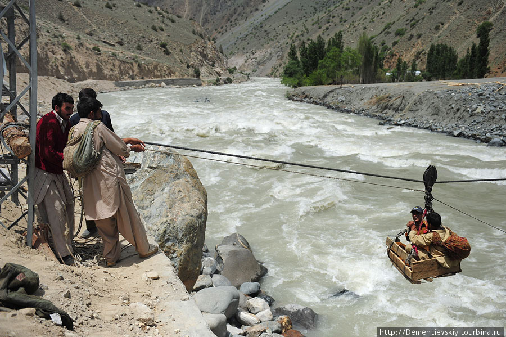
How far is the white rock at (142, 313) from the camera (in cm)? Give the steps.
Edges: (129, 306), (154, 321)
Physical span ≈ 24.5 cm
Span in the image = √((154 − 129)² + (321 − 306)²) = 29 px
Focal length ≈ 370 px
Depth = focal length × physical span ÷ span in the image = 370 × 24.5 ÷ 29 = 312.6 cm
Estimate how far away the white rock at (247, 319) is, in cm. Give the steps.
Edges: (236, 315), (259, 322)
Physical span ≈ 31.8 cm
Span in the image = √((259 − 236)² + (322 − 315)²) = 24 px
Depth = focal length × physical span ÷ span in the image = 370 × 31.8 ÷ 24 = 490.2 cm
